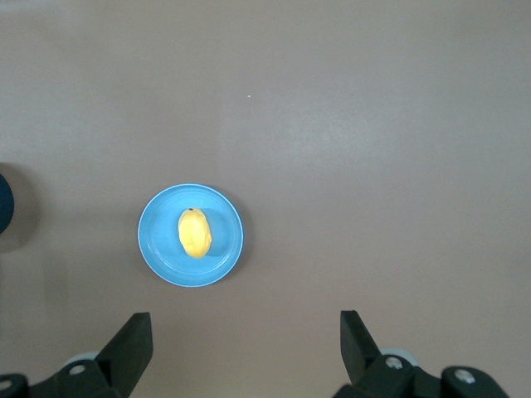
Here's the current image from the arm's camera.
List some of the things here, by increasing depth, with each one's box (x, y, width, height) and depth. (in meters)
1. yellow lemon: [178, 208, 34, 51]; 0.561 m
2. dark blue round object: [0, 174, 14, 60]; 0.605 m
3. blue plate: [138, 184, 105, 103]; 0.619 m

